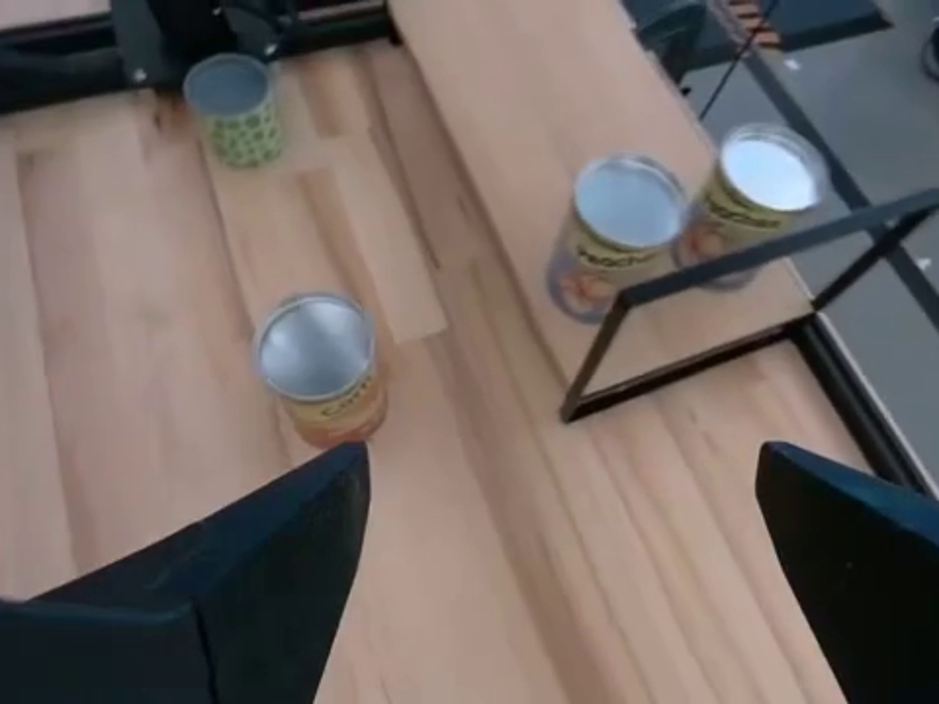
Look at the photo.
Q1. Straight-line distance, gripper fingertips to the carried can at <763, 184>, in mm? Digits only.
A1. 333

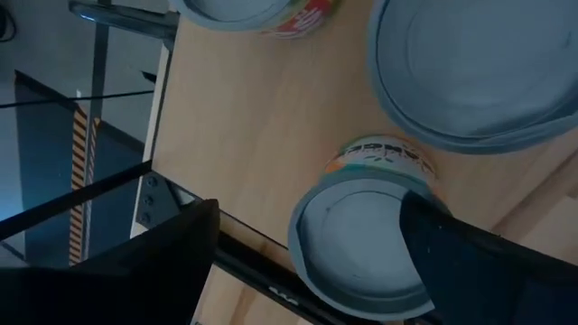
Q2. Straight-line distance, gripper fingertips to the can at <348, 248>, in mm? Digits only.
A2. 19

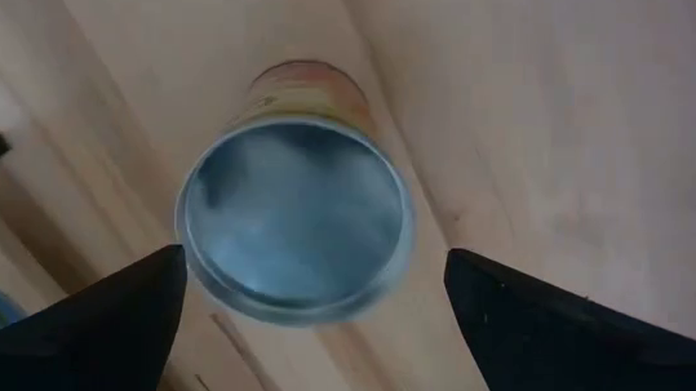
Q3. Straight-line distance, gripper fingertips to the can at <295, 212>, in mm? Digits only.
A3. 18

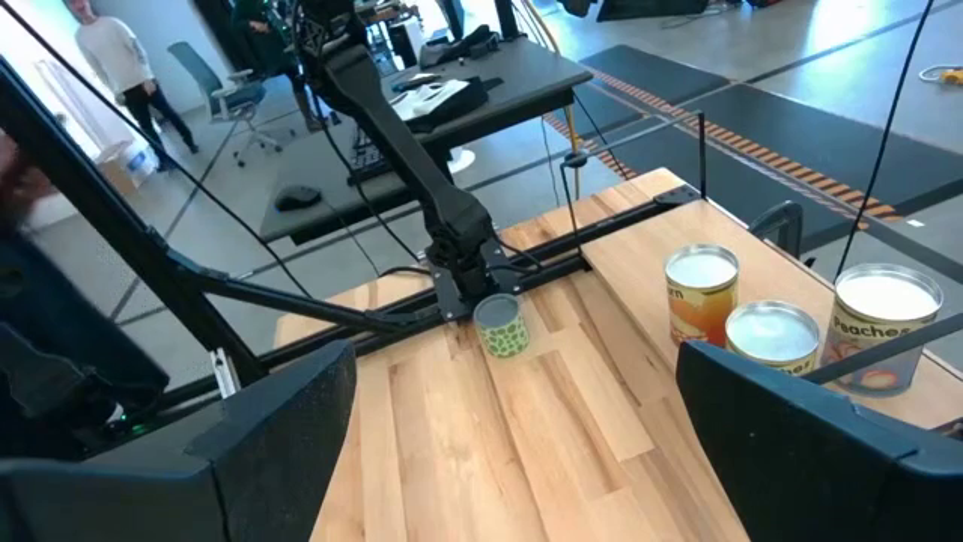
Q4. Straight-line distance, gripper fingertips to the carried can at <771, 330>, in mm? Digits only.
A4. 377

